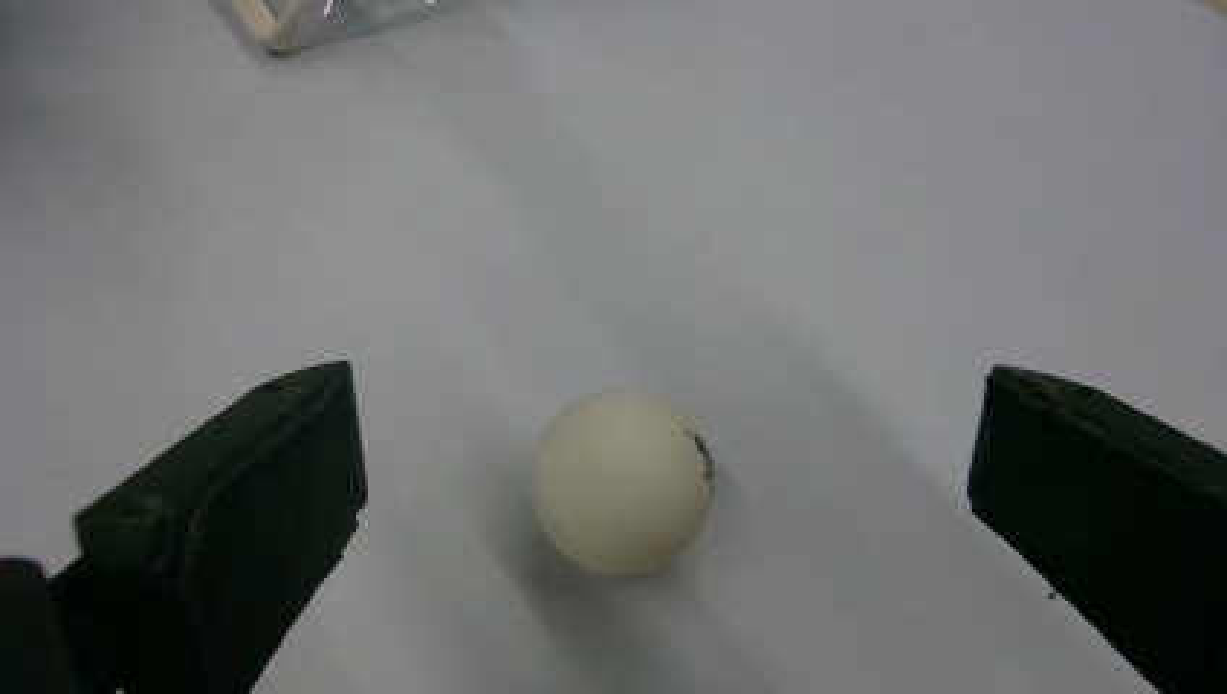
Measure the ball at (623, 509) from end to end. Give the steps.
True span ≈ 3.9 cm
Edges: (623, 391), (623, 576)
Apparent span = 576 - 391 = 185 px
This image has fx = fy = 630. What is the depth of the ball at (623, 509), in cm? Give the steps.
Depth = focal length × true span / apparent span = 630 × 3.9 / 185 = 13.3 cm
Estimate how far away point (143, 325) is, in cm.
16.8
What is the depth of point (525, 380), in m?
0.170
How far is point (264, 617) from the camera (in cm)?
6.4
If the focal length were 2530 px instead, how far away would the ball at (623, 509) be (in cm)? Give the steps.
Depth = focal length × true span / apparent span = 2530 × 3.9 / 185 = 53.3 cm
